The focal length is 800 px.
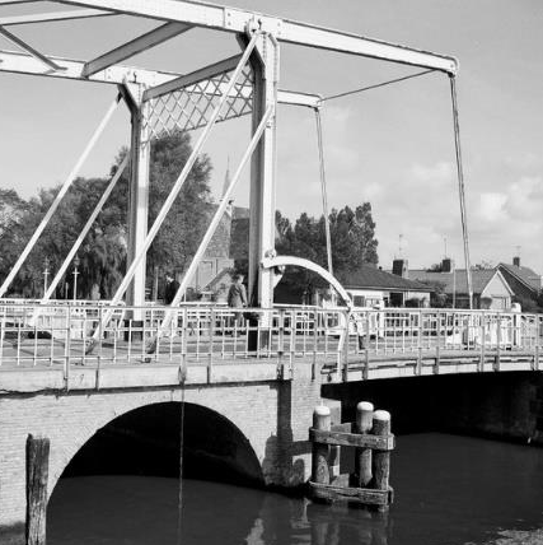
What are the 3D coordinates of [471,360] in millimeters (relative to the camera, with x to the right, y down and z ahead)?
(4350, 1920, 17870)

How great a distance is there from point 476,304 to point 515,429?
45134 millimetres

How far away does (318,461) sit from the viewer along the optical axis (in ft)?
44.7

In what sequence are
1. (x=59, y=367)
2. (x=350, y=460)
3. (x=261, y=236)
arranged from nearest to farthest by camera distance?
(x=59, y=367)
(x=261, y=236)
(x=350, y=460)

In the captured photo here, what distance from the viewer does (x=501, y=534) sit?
1304cm

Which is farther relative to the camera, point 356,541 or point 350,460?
point 350,460

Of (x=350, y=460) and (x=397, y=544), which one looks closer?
(x=397, y=544)

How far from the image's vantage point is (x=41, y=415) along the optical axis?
10767mm

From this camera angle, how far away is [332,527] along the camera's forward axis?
1250 cm

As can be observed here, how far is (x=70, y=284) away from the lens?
4587 centimetres

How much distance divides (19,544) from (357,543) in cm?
479

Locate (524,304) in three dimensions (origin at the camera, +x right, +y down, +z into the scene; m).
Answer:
(21.97, 2.78, 71.19)

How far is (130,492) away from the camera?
14181 mm

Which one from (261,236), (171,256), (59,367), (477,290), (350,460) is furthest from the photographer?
(477,290)

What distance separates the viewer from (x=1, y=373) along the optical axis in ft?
33.8

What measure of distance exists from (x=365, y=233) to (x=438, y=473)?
3652 centimetres

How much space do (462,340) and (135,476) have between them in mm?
8527

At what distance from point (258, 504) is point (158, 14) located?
828 centimetres

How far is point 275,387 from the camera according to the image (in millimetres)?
13659

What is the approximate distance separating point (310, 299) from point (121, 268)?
473 inches

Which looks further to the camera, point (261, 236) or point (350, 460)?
point (350, 460)

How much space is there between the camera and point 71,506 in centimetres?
1306

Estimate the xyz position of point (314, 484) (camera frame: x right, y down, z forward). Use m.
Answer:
(0.71, 3.51, 13.52)
